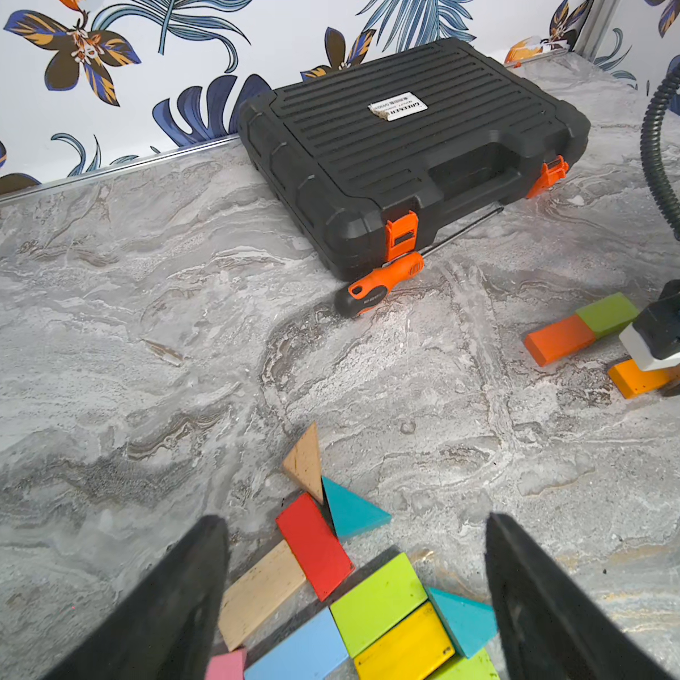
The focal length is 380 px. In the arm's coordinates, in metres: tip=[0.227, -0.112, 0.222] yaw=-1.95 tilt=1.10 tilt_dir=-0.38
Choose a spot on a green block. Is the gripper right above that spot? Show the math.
Green block: at (377, 602)
Going straight down, the gripper lands at: (352, 587)
Offset right in the image ≈ 0.017 m
Offset up in the image ≈ -0.008 m
Image right, in the arm's axes = (cos(yaw), sin(yaw)) = (cos(-1.95), sin(-1.95)) = (-0.370, -0.929)
Image up, in the arm's axes = (-sin(yaw), cos(yaw)) = (0.929, -0.370)
Move = offset right × image right + offset up × image up = 0.017 × (-0.370, -0.929) + (-0.008) × (0.929, -0.370) = (-0.014, -0.013) m
Target = tip + move = (0.227, -0.112) + (-0.014, -0.013) = (0.213, -0.125) m
Distance to move = √((-0.014)² + (-0.013)²) = 0.019 m
Lined up (within 0.02 m)? 0.019 < 0.02, so yes
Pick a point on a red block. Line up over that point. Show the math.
Red block: at (312, 545)
Going straight down, the gripper lands at: (352, 587)
Offset right in the image ≈ -0.029 m
Offset up in the image ≈ 0.023 m
Image right, in the arm's axes = (cos(yaw), sin(yaw)) = (cos(-1.95), sin(-1.95)) = (-0.370, -0.929)
Image up, in the arm's axes = (-sin(yaw), cos(yaw)) = (0.929, -0.370)
Move = offset right × image right + offset up × image up = -0.029 × (-0.370, -0.929) + 0.023 × (0.929, -0.370) = (0.032, 0.018) m
Target = tip + move = (0.227, -0.112) + (0.032, 0.018) = (0.259, -0.094) m
Distance to move = √(0.032² + 0.018²) = 0.037 m
Already lined up (within 0.02 m)? 0.037 ≥ 0.02, so no
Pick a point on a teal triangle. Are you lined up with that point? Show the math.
Teal triangle: at (352, 509)
Going straight down, the gripper lands at: (352, 587)
Offset right in the image ≈ -0.001 m
Offset up in the image ≈ 0.045 m
Image right, in the arm's axes = (cos(yaw), sin(yaw)) = (cos(-1.95), sin(-1.95)) = (-0.370, -0.929)
Image up, in the arm's axes = (-sin(yaw), cos(yaw)) = (0.929, -0.370)
Move = offset right × image right + offset up × image up = -0.001 × (-0.370, -0.929) + 0.045 × (0.929, -0.370) = (0.042, -0.016) m
Target = tip + move = (0.227, -0.112) + (0.042, -0.016) = (0.269, -0.128) m
Distance to move = √(0.042² + (-0.016)²) = 0.045 m
Lined up (within 0.02 m)? 0.045 ≥ 0.02, so no
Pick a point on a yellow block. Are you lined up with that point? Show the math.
Yellow block: at (403, 647)
Going straight down, the gripper lands at: (352, 587)
Offset right in the image ≈ 0.033 m
Offset up in the image ≈ -0.030 m
Image right, in the arm's axes = (cos(yaw), sin(yaw)) = (cos(-1.95), sin(-1.95)) = (-0.370, -0.929)
Image up, in the arm's axes = (-sin(yaw), cos(yaw)) = (0.929, -0.370)
Move = offset right × image right + offset up × image up = 0.033 × (-0.370, -0.929) + (-0.030) × (0.929, -0.370) = (-0.040, -0.020) m
Target = tip + move = (0.227, -0.112) + (-0.040, -0.020) = (0.187, -0.132) m
Distance to move = √((-0.040)² + (-0.020)²) = 0.045 m
Lined up (within 0.02 m)? 0.045 ≥ 0.02, so no
